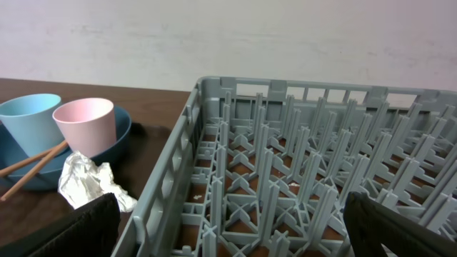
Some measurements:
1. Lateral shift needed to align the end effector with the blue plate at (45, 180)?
left 22.2 cm
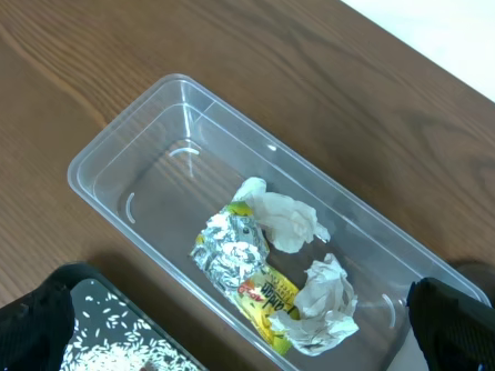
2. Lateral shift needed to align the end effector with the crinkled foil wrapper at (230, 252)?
left 0.7 cm
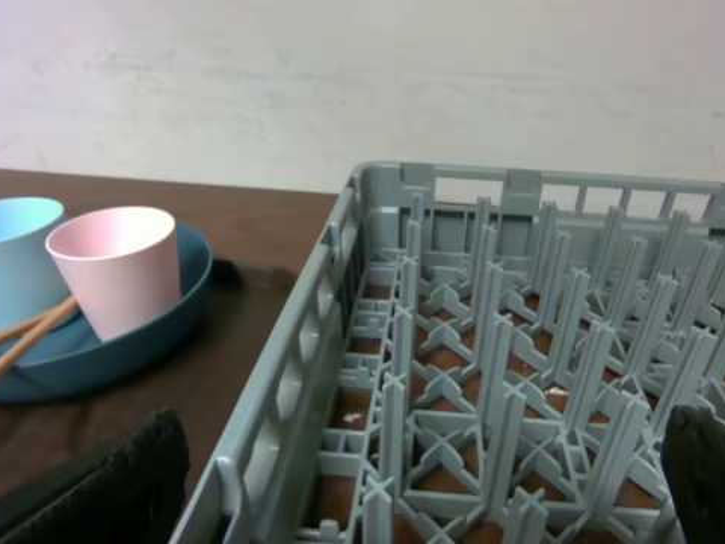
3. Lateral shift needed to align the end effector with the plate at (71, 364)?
left 20.1 cm
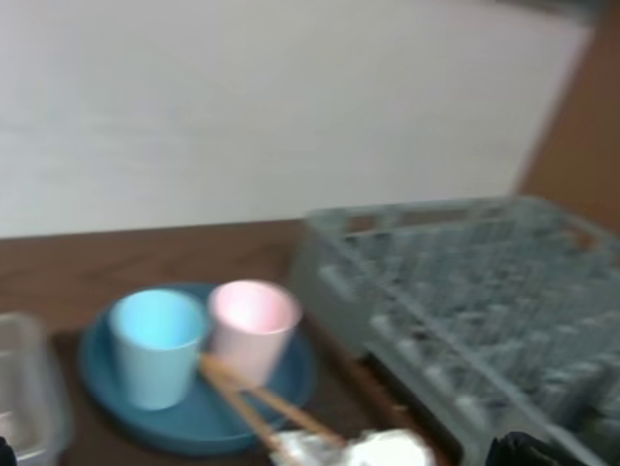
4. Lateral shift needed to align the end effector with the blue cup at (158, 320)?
left 7.9 cm
